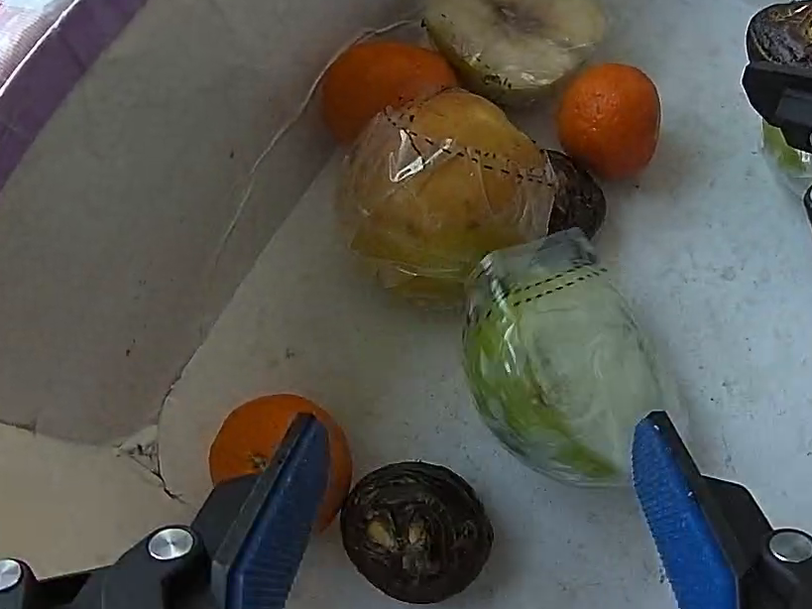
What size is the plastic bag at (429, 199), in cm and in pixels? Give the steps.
Physical span ≈ 5.7 cm
Edge pixels: (358, 255), (519, 130)
Span in pixels = √((519 − 358)² + (255 − 130)²) = 204 px
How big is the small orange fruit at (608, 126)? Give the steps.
Physical span ≈ 3.8 cm
Edge pixels: (608, 63), (608, 178)
Span in pixels = 178 − 63 = 115 px
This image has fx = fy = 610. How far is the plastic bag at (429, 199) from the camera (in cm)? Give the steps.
Depth = focal length × physical span ÷ span in pixels = 610 × 5.7 ÷ 204 = 17.0 cm
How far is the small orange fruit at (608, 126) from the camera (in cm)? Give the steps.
Depth = focal length × physical span ÷ span in pixels = 610 × 3.8 ÷ 115 = 20.2 cm
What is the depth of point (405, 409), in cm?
18.4
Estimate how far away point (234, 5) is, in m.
0.145
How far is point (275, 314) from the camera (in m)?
0.197
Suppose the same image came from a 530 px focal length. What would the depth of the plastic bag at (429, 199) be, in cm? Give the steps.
Depth = focal length × physical span ÷ span in pixels = 530 × 5.7 ÷ 204 = 14.8 cm
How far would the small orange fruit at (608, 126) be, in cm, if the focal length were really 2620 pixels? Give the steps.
Depth = focal length × physical span ÷ span in pixels = 2620 × 3.8 ÷ 115 = 86.6 cm
